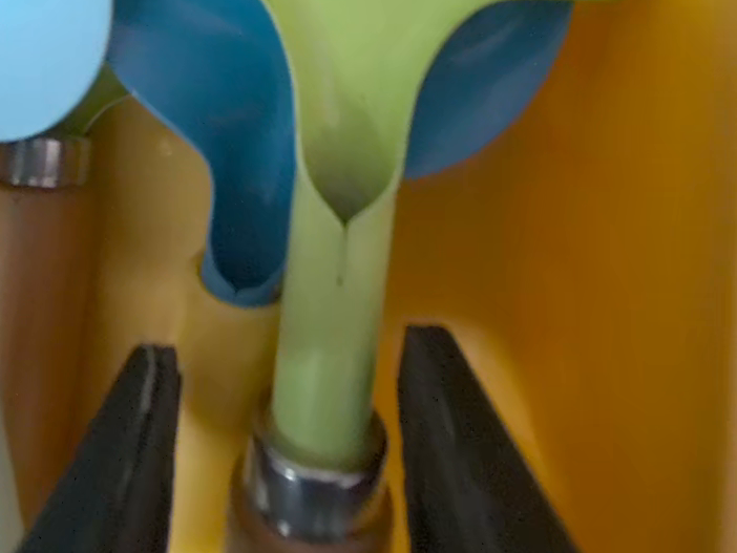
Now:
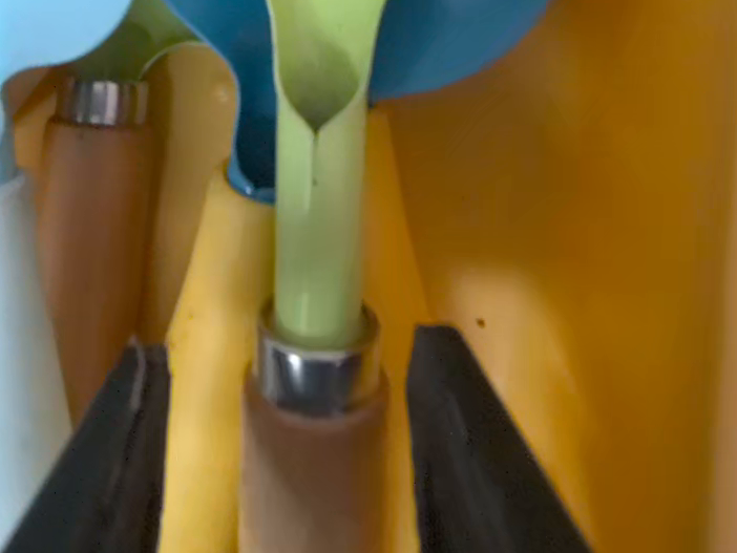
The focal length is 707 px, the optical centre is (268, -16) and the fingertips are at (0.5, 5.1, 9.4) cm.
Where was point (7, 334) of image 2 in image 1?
out of view
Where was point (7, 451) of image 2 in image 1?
out of view
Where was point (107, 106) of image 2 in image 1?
[47, 166]
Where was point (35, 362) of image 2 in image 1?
out of view
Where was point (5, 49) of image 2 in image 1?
out of view
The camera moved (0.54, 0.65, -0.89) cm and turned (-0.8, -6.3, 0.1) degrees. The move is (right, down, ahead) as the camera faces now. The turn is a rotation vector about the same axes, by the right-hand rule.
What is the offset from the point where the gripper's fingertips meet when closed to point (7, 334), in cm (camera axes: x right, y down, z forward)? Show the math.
Same point in image 1: out of view, so can't triangulate
Estimated depth ≈ 11.0 cm
Right of the camera ≈ -4.1 cm
Down from the camera ≈ 5.1 cm
Offset = (right, down, depth) − fingertips = (-4.1, 5.1, 11.0) − (0.5, 5.1, 9.4) = (-4.6, 0.0, 1.6) cm
Between the fingers? maybe
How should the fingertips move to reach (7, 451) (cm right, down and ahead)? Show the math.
Same point in image 1: out of view, so can't triangulate
Estimated depth ≈ 10.8 cm
Right of the camera ≈ -4.0 cm
Down from the camera ≈ 6.7 cm
Offset = (right, down, depth) − fingertips = (-4.0, 6.7, 10.8) − (0.5, 5.1, 9.4) = (-4.5, 1.6, 1.4) cm
Between the fingers? no
